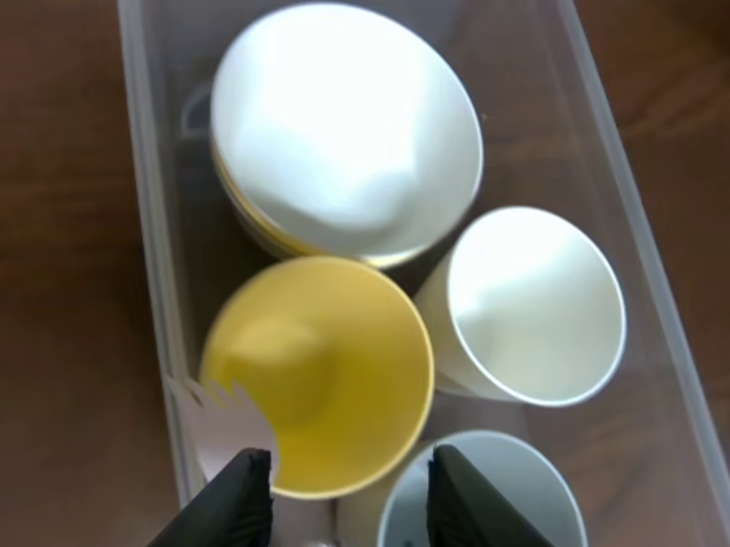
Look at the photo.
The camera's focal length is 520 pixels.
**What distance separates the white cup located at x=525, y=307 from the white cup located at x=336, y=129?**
The actual distance between the white cup located at x=525, y=307 and the white cup located at x=336, y=129 is close to 129 mm.

